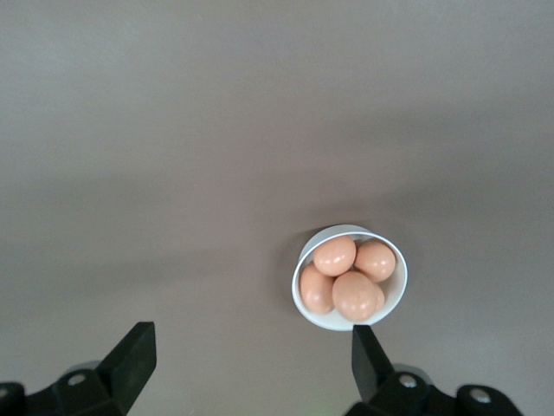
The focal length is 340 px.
Q1. Is the brown egg near <335, 255> over 2 cm across? (yes/no)
A1. yes

Q2. If the bowl near <393, 286> marks the destination, how far should the brown egg near <335, 255> travel left/right, up/down and forward/back as the camera sees it?
A2. 6.7 cm to the right, 3.7 cm down, 2.9 cm forward

